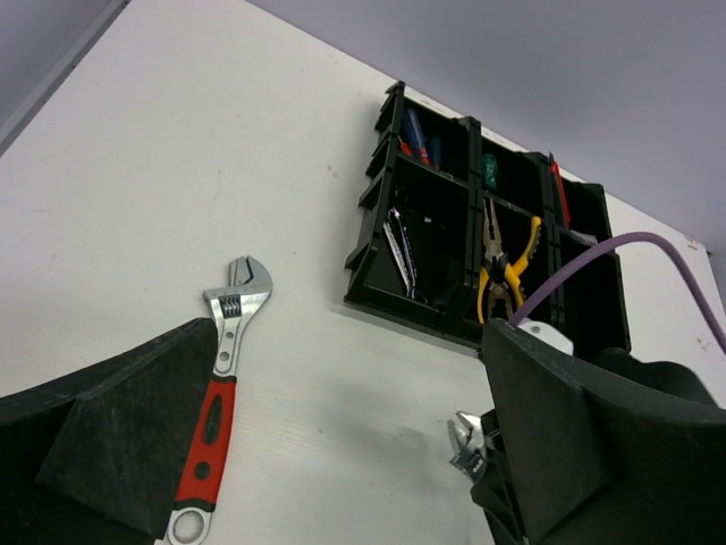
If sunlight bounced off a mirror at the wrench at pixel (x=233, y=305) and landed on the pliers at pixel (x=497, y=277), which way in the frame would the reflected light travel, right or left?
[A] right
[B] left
[A] right
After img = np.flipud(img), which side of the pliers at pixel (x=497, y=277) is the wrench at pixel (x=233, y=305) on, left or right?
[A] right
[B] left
[B] left
